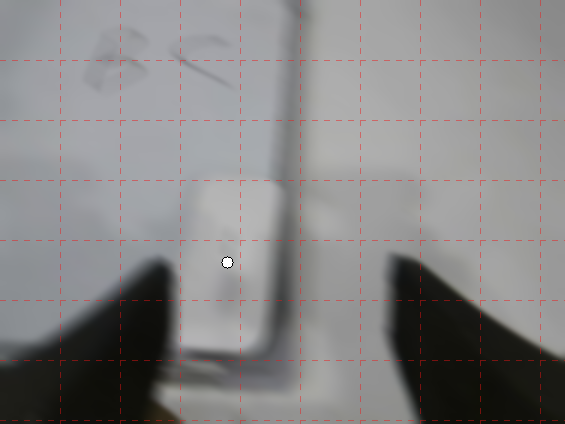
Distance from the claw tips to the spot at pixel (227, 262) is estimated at 169 mm.
